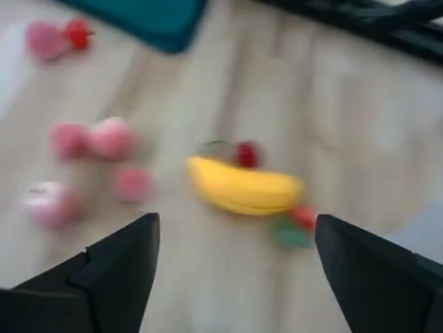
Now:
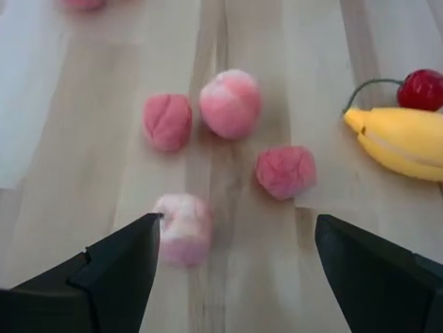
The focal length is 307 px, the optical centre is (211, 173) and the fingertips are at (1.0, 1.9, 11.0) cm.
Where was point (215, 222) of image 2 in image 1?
[80, 204]
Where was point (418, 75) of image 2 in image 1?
[243, 144]
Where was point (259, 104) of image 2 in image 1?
[133, 141]
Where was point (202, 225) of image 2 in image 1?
[61, 200]
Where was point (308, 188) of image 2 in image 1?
[146, 198]
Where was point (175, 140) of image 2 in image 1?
[66, 153]
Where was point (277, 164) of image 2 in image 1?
[126, 179]
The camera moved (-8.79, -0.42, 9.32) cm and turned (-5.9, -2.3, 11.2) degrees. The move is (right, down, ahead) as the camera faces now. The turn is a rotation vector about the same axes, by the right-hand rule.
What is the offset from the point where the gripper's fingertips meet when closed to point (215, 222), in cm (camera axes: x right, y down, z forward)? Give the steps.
In image 1: (80, 204)
Lens distortion: small
With the camera's turn undone = (80, 204) rotated by (5.9, 2.3, -11.2) degrees = (101, 195)
Shift in x = 101 - 215 = -114 px
Pixels from centre = 101 - 211 = -110 px
Depth = (focal length × move right - pixels from centre × move ahead) / shift = (307 × (-8.79) - (-110) × 9.32) / (-114) = (-2698.53 - (-1025.2)) / (-114) = -1673.33 / (-114) = 14.7 cm
Right of the camera = (x - centre x) × depth / focal length = (215 - 211) × 14.7 / 307 = 0.2 cm
Down from the camera = (y - centre y) × depth / focal length = (222 - 173) × 14.7 / 307 = 2.3 cm
Offset = (right, down, depth) - fingertips = (0.2, 2.3, 14.7) - (1.0, 1.9, 11.0) = (-0.8, 0.4, 3.7) cm
If I closed now, would that point be between the fingertips? no
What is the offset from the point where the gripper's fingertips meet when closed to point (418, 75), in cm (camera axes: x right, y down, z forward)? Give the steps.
In image 1: (243, 144)
Lens distortion: small
With the camera's turn undone = (243, 144) rotated by (5.9, 2.3, -11.2) degrees = (247, 105)
Shift in x = 247 - 418 = -171 px
Pixels from centre = 247 - 211 = 36 px
Depth = (focal length × move right - pixels from centre × move ahead) / shift = (307 × (-8.79) - 36 × 9.32) / (-171) = (-2698.53 - 335.52) / (-171) = -3034.05 / (-171) = 17.7 cm
Right of the camera ≈ 12.1 cm
Down from the camera ≈ -5.8 cm
Offset = (right, down, depth) - fingertips = (12.1, -5.8, 17.7) - (1.0, 1.9, 11.0) = (11.1, -7.7, 6.7) cm
If I closed now, would that point be between the fingertips? no
